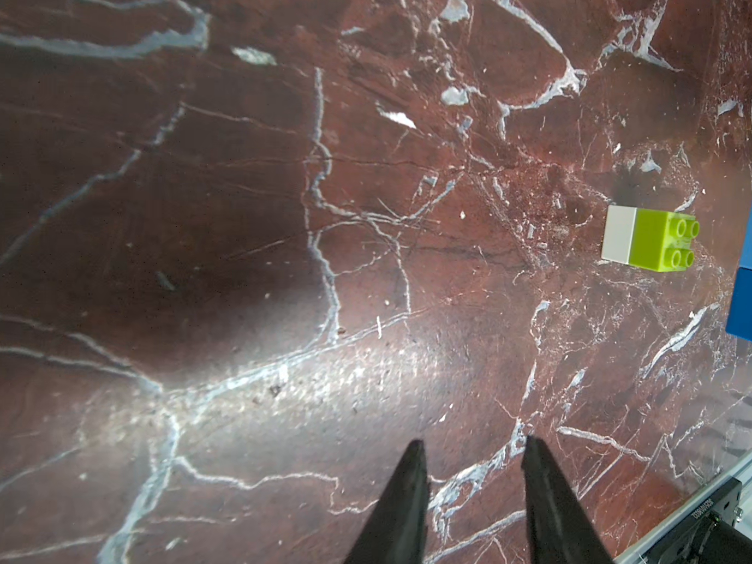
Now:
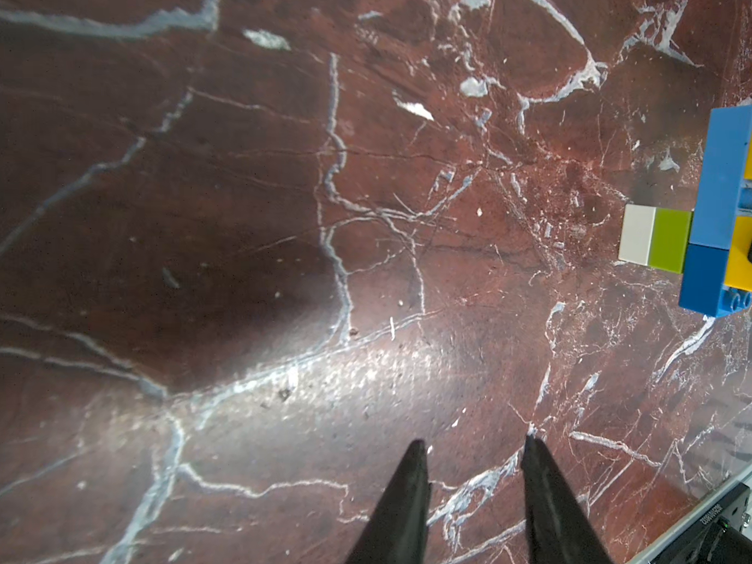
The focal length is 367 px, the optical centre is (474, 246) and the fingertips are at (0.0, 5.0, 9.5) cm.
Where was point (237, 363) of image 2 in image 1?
[230, 361]
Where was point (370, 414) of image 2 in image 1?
[358, 409]
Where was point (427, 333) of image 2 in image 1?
[413, 331]
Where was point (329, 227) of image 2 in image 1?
[316, 231]
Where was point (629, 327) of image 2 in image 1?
[614, 324]
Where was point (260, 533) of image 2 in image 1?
[253, 524]
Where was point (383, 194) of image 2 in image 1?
[368, 199]
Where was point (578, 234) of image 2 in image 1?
[561, 235]
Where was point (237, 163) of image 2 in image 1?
[227, 172]
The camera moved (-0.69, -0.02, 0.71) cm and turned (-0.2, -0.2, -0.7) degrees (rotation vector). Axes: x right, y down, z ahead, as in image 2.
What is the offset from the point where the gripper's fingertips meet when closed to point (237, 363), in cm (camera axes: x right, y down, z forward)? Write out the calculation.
In image 1: (230, 361)
Lens distortion: small
Without the rotation = (230, 361) rotated by (0.2, 0.2, 0.7) degrees = (231, 356)
Parallax in y = 356 - 363 = -7 px, too small to triangulate
Estimated depth ≈ 11.7 cm
Right of the camera ≈ -7.6 cm
Down from the camera ≈ 3.5 cm
Offset = (right, down, depth) - fingertips = (-7.6, 3.5, 11.7) - (0.0, 5.0, 9.5) = (-7.6, -1.5, 2.2) cm
Is that point where the fingertips would close? no
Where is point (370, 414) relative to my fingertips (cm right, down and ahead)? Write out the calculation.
In image 1: (358, 409)
Lens distortion: small
Without the rotation = (358, 409) rotated by (0.2, 0.2, 0.7) degrees = (358, 406)
Parallax in x = 358 - 370 = -12 px
Pixels from centre = 358 - 474 = -116 px
Depth = (focal length × move right - pixels from centre × move ahead) / parallax = (367 × (-0.69) - (-116) × 0.71) / (-12) = (-253.23 - (-82.36)) / (-12) = -170.87 / (-12) = 14.2 cm
Right of the camera ≈ -4.0 cm
Down from the camera ≈ 6.1 cm
Offset = (right, down, depth) - fingertips = (-4.0, 6.1, 14.2) - (0.0, 5.0, 9.5) = (-4.0, 1.1, 4.7) cm
Is that point where the fingertips would close? no
